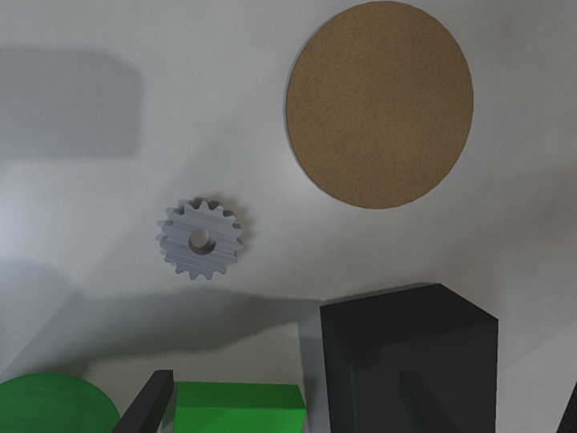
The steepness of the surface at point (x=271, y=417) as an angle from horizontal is 0°.
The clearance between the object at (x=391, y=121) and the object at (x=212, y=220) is 1.5 inches.
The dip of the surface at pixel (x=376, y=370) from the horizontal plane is 0°.
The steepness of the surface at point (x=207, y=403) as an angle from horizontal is 89°.
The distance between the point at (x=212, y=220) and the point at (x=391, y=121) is 3.7 inches.
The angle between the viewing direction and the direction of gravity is 16°.
